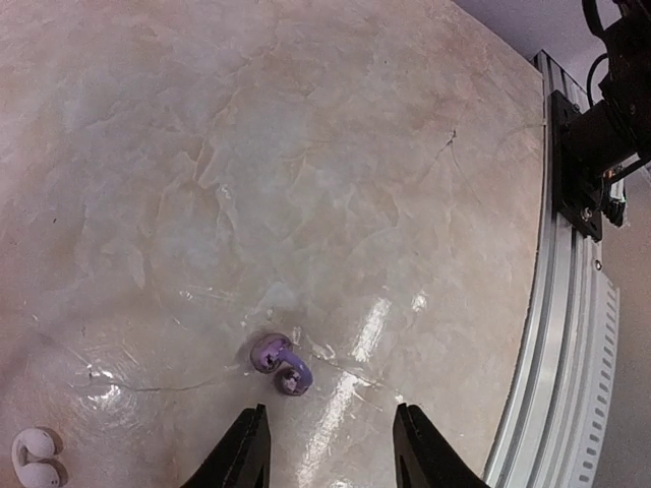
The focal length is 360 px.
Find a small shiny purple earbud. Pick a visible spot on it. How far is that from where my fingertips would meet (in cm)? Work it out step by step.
Where the fingertips would meet: at (331, 422), depth ≈ 9.4 cm
Small shiny purple earbud: at (272, 350), depth ≈ 14.2 cm
Ahead = object depth − fingertip depth = 14.2 − 9.4 = 4.8 cm
Right of the fingertips ≈ -2.4 cm
Down from the fingertips ≈ -0.7 cm
Total distance = √(ahead² + right² + down²) = √(4.8² + (-2.4)² + (-0.7)²) = 5.4 cm
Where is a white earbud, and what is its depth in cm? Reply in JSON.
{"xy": [44, 449], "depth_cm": 9.3}
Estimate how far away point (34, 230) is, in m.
0.127
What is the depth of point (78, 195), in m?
0.140
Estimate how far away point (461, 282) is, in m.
0.199
